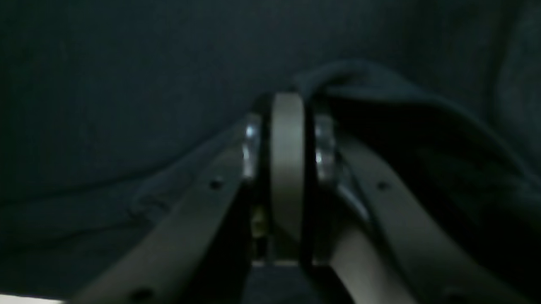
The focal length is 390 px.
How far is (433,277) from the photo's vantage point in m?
0.06

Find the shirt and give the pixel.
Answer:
(128, 44)

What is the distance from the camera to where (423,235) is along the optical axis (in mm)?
67

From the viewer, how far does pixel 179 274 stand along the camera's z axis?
0.06m

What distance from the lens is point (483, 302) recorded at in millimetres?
53

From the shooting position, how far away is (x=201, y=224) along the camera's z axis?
0.07m
